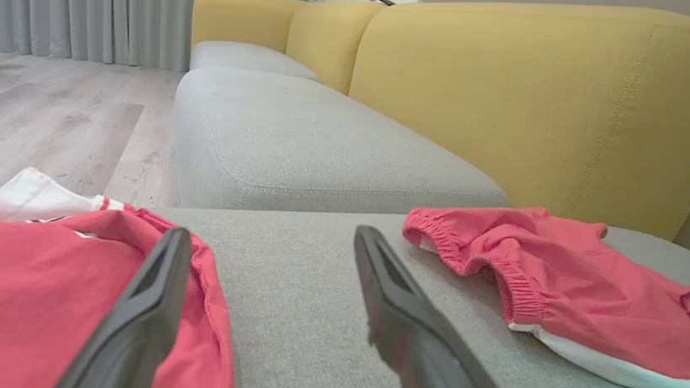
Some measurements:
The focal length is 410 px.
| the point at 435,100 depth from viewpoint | 114.0 centimeters. |
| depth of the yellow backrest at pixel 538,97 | 84.4 centimeters. |
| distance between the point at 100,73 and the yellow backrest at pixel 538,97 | 285.2 centimeters. |
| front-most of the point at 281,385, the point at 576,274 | The point at 281,385. |
